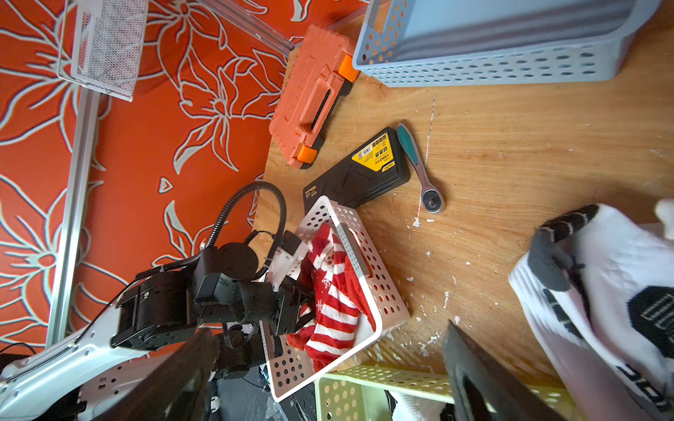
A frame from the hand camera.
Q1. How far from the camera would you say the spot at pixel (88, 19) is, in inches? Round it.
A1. 17

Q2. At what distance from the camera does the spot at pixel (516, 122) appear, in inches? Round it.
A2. 11

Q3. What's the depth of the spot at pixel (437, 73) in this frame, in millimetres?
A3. 303

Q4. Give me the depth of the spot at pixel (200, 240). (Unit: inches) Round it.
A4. 29

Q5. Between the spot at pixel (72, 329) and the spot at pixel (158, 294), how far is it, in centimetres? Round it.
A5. 59

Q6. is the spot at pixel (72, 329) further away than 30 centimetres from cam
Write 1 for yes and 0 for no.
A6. 1

